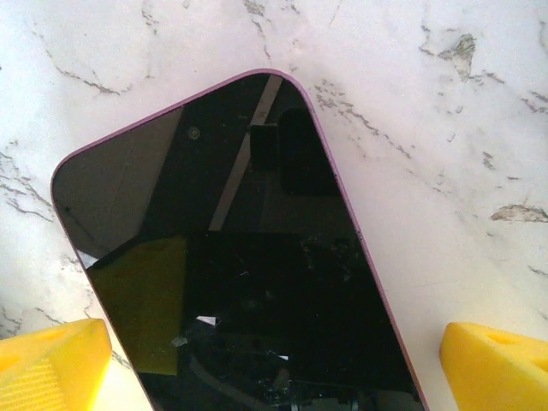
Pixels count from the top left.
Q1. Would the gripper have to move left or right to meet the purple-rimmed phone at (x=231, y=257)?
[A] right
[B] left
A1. [B]

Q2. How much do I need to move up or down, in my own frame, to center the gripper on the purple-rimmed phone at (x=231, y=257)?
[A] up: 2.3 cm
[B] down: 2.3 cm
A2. [A]

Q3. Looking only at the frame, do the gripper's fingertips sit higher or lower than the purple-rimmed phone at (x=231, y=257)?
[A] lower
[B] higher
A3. [A]

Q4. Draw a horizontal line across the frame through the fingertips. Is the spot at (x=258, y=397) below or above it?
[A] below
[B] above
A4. [A]

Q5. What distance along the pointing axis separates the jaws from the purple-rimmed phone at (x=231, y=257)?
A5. 0.5 cm

